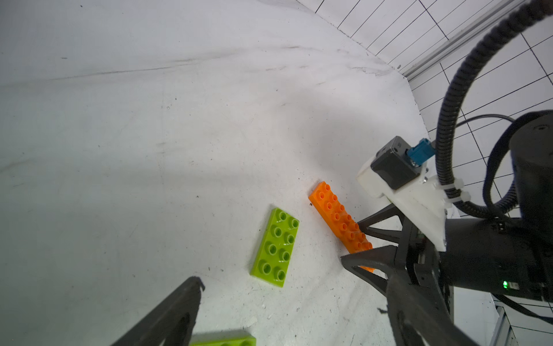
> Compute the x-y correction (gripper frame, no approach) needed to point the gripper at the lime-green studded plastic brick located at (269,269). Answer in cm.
left: 1.4 cm, down: 6.0 cm
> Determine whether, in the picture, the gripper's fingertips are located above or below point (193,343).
above
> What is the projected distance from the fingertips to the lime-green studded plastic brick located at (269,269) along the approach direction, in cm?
5.5 cm
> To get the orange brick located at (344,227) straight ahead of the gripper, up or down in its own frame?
down
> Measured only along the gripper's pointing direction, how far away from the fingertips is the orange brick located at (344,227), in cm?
13.0 cm
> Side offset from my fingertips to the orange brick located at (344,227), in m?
right: 0.076 m
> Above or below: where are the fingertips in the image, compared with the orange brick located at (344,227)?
below
